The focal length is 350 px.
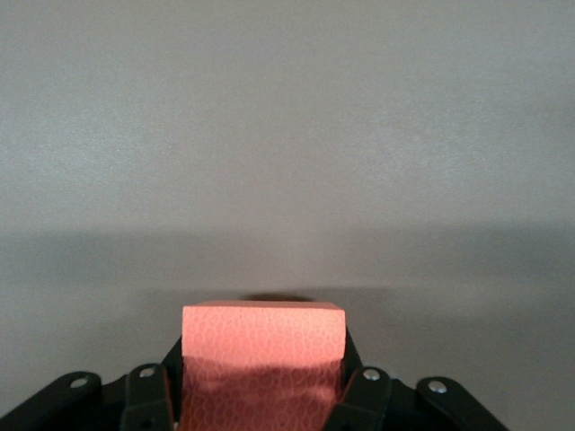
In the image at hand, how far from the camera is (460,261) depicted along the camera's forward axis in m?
0.200

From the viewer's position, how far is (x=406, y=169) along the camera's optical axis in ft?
0.644

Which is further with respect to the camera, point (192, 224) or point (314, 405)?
point (192, 224)

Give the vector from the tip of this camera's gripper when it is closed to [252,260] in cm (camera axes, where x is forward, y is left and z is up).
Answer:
(3.7, 1.2, 3.8)

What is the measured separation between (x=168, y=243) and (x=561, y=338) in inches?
9.30

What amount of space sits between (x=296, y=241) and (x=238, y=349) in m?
0.084

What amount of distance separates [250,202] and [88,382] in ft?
0.385

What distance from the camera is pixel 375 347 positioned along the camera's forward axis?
20.4 cm

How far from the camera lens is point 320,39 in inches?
7.54

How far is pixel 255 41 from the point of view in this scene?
0.631 ft

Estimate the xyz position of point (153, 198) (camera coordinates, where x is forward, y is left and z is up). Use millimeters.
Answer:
(200, 79, 12)

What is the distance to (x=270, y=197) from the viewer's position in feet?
0.652

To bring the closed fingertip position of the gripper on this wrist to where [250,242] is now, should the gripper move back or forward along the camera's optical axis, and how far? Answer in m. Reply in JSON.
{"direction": "forward", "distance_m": 0.037}

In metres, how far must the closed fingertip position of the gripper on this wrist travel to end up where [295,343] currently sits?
0.042

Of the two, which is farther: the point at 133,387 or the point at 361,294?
the point at 361,294

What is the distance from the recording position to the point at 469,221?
0.198m

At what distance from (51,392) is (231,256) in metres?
0.111

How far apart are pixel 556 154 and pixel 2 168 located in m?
0.317

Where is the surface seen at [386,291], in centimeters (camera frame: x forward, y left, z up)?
(20.2, -5.6, -4.2)

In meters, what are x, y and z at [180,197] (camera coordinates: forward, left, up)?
(0.199, 0.063, 0.013)

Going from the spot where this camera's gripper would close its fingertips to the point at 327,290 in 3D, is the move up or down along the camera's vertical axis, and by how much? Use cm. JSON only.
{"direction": "up", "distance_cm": 2.1}

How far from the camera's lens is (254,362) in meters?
0.126

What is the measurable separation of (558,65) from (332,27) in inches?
4.96

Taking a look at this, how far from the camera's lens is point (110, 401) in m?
0.105

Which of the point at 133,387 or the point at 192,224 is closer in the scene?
the point at 133,387
